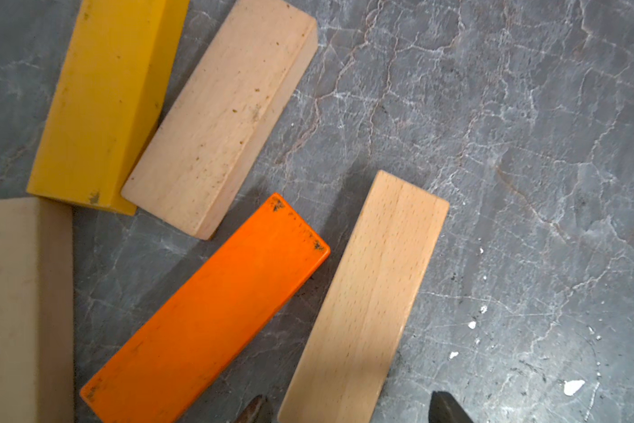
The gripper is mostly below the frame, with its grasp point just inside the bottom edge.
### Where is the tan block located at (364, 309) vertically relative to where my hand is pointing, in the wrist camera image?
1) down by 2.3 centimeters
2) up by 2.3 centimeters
2)

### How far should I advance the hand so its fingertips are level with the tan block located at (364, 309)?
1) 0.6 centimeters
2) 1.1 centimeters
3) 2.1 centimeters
3)

